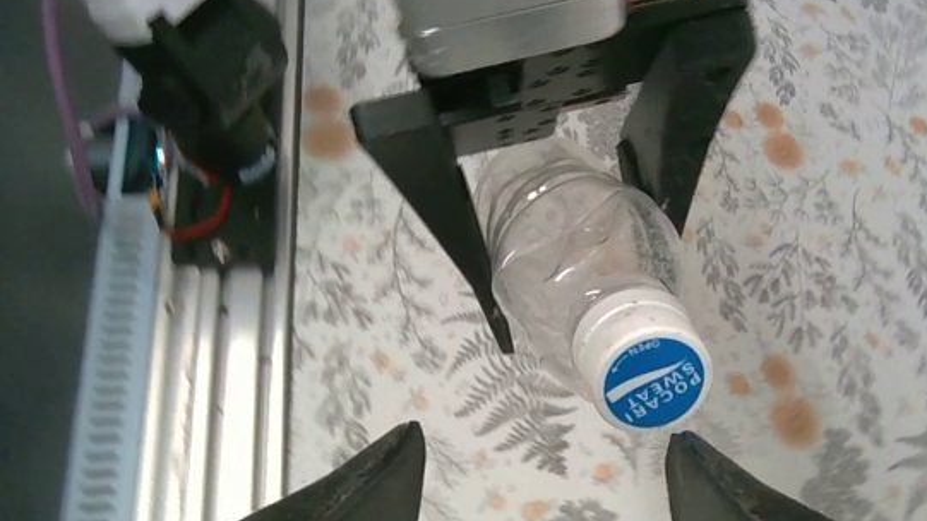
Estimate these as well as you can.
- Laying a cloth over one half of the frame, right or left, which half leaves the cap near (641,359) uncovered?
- left
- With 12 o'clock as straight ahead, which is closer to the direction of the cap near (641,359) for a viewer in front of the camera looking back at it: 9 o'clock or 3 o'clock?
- 9 o'clock
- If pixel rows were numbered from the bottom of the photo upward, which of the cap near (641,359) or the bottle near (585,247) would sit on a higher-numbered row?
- the bottle
